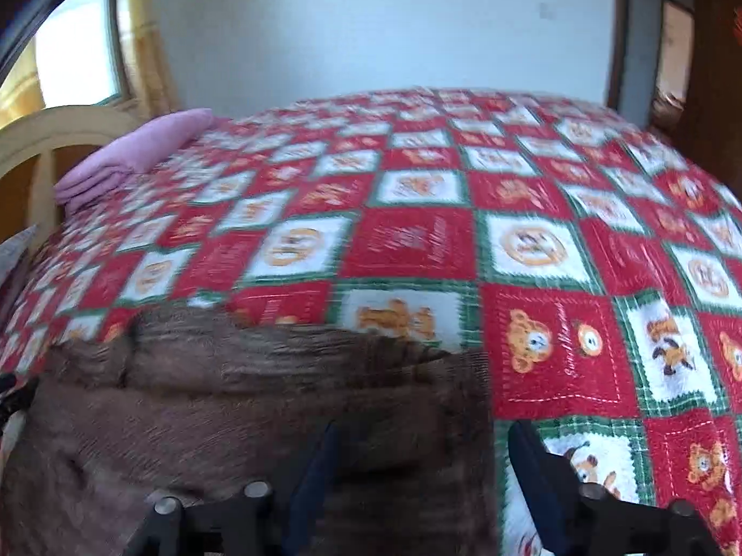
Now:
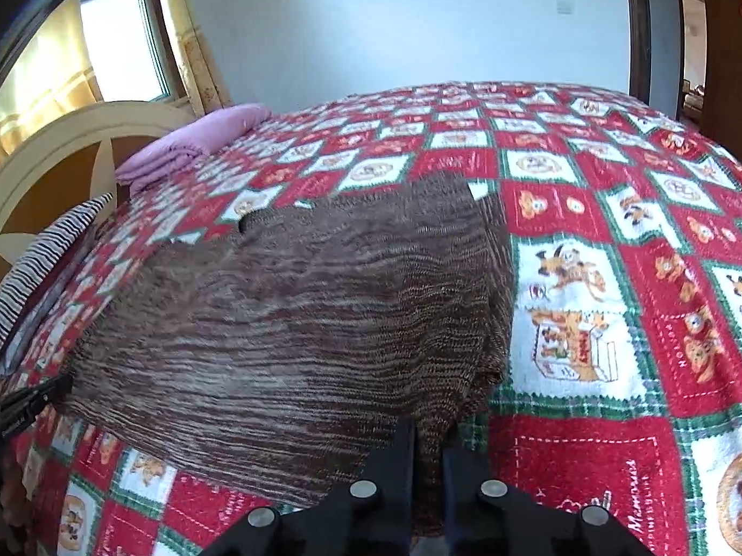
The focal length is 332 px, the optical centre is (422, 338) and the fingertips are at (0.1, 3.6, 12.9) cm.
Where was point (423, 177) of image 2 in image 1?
[362, 269]
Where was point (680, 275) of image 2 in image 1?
[716, 480]
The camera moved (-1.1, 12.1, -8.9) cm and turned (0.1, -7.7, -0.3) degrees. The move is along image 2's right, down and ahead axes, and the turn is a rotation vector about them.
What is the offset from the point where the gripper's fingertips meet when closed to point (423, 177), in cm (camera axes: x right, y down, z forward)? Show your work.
Match in image 1: (362, 269)
Lens distortion: too large to triangulate
Depth by eye ≈ 30.5 cm
Right of the camera ≈ 0.1 cm
Down from the camera ≈ -16.2 cm
From the fingertips = (right, down, depth) - fingertips = (0.1, -16.2, 30.5) - (0.1, 3.6, 12.9) = (0.0, -19.8, 17.6) cm
Between the fingers? no
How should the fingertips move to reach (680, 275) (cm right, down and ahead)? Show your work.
Match in image 1: (716, 480)
Lens distortion: too large to triangulate
Depth by eye ≈ 17.7 cm
Right of the camera ≈ 18.1 cm
Down from the camera ≈ -4.4 cm
From the fingertips = (right, down, depth) - fingertips = (18.1, -4.4, 17.7) - (0.1, 3.6, 12.9) = (18.0, -8.0, 4.8) cm
Between the fingers? no
